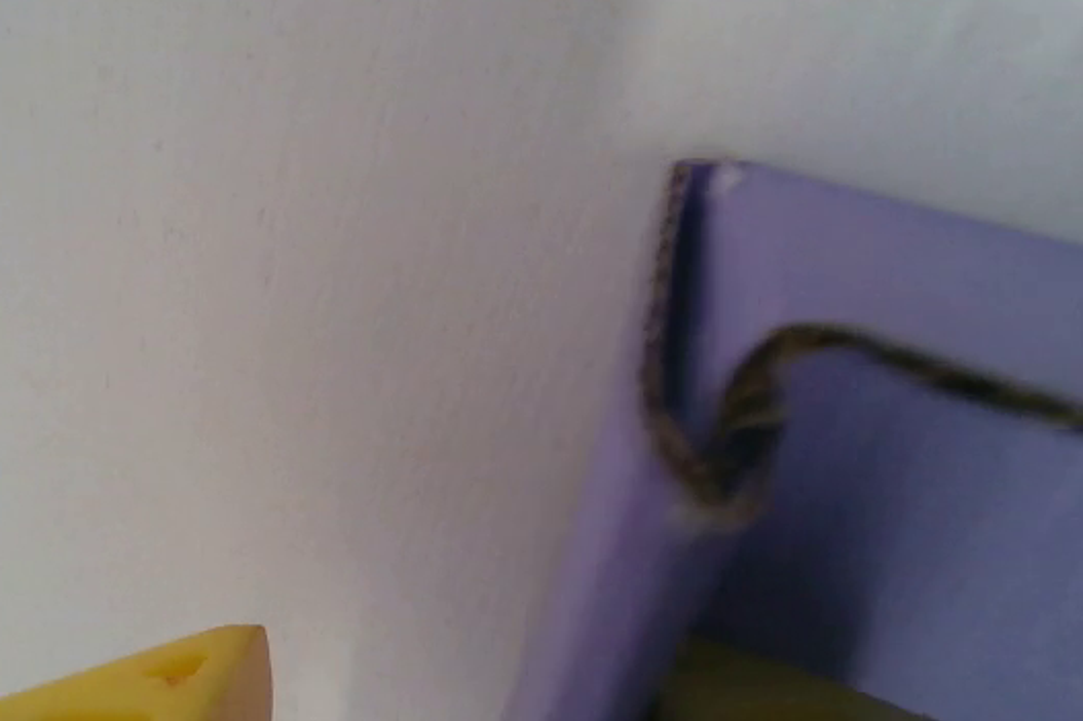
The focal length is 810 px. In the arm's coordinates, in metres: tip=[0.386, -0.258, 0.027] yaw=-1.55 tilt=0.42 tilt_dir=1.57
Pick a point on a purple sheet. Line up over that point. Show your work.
Purple sheet: at (911, 567)
Going straight down, the gripper lands at: (474, 602)
Offset right in the picture ~ 0.043 m
Offset up in the picture ~ 0.023 m
Picture right, in the arm's axes = (cos(yaw), sin(yaw)) = (cos(-1.55), sin(-1.55)) = (0.021, -1.000)
Picture up, in the arm's axes = (-sin(yaw), cos(yaw)) = (1.000, 0.021)
Move = offset right * picture right + offset up * picture up = 0.043 * (0.021, -1.000) + 0.023 * (1.000, 0.021) = (0.024, -0.043) m
Target = tip + move = (0.386, -0.258) + (0.024, -0.043) = (0.410, -0.301) m
Length of the move = sqrt(0.024**2 + (-0.043)**2) = 0.049 m
Lined up before the move (within 0.02 m)? 0.049 >= 0.02, so no
